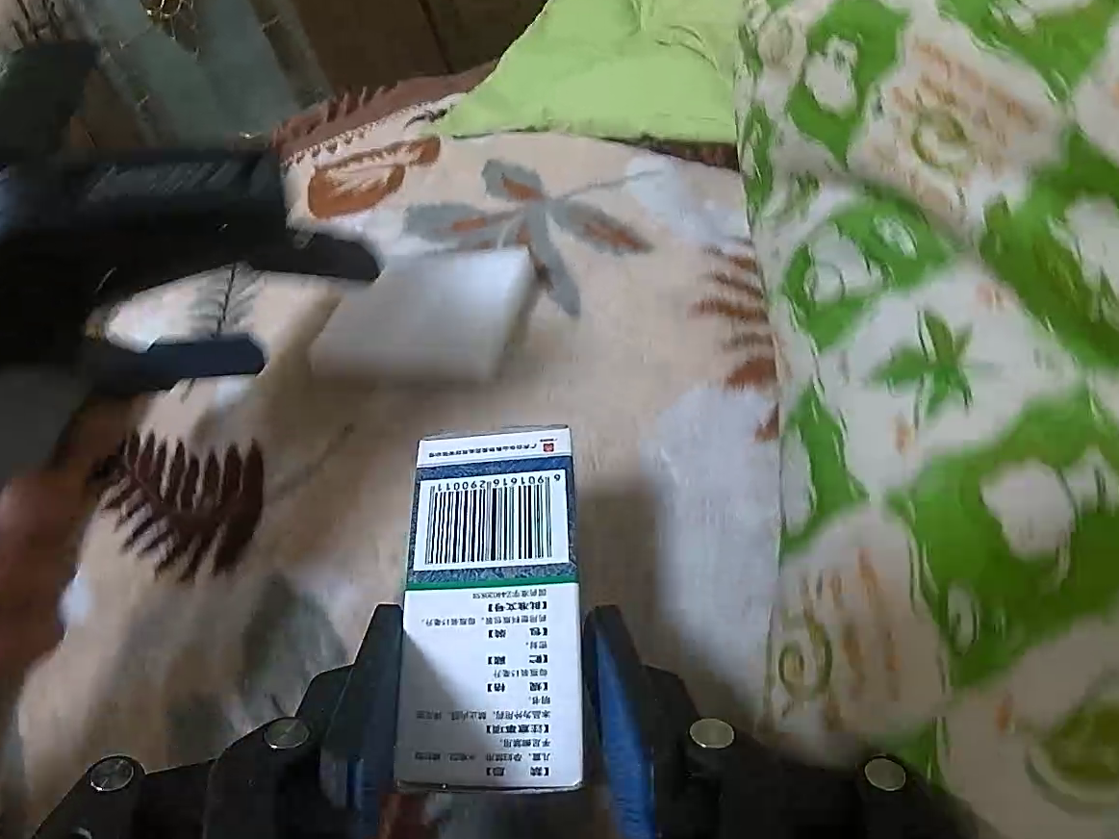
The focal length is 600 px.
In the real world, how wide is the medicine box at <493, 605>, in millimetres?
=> 33 mm
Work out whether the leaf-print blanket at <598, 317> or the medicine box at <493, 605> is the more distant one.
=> the leaf-print blanket
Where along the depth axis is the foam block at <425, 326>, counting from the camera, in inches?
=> 8.5 in
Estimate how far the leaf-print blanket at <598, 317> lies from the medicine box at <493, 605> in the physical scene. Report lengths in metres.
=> 0.137 m
